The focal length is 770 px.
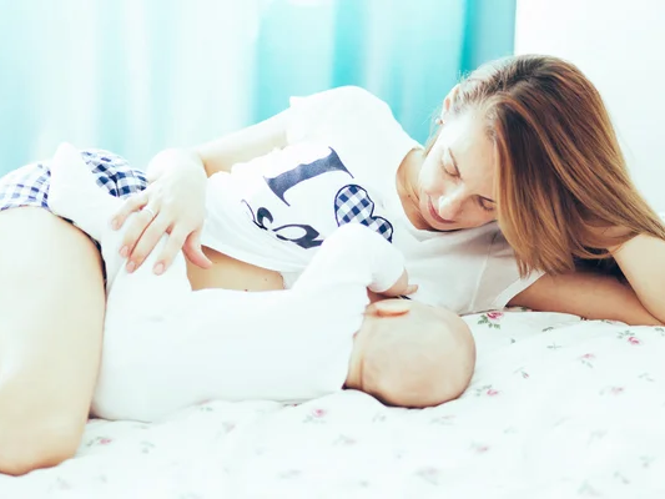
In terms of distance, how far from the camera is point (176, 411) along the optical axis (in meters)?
0.94

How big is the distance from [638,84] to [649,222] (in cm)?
101

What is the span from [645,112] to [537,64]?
1030 millimetres

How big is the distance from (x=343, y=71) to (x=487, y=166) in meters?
1.30

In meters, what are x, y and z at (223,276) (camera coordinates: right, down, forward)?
(-0.16, 0.04, 1.14)

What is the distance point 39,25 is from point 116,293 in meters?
1.29

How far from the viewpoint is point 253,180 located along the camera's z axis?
127 centimetres

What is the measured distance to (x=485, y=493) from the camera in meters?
0.76

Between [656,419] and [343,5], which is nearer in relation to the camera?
[656,419]

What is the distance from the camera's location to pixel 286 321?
3.18 ft

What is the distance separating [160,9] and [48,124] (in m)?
0.44

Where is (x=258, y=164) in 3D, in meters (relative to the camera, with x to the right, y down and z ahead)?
(-0.13, -0.15, 1.33)

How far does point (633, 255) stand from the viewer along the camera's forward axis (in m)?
1.26

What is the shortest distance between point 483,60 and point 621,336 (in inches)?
60.1

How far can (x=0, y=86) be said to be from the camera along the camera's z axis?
196 cm

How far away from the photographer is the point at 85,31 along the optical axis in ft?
6.64

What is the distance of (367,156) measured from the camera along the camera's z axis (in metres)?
1.38

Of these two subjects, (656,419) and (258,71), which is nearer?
(656,419)

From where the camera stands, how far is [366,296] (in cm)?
105

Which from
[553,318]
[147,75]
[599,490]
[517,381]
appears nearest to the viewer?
[599,490]

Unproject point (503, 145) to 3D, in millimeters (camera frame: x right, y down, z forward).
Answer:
(257, -157, 1164)

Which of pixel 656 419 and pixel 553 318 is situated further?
pixel 553 318

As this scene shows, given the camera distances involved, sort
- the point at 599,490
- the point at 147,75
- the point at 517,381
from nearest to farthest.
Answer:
the point at 599,490
the point at 517,381
the point at 147,75
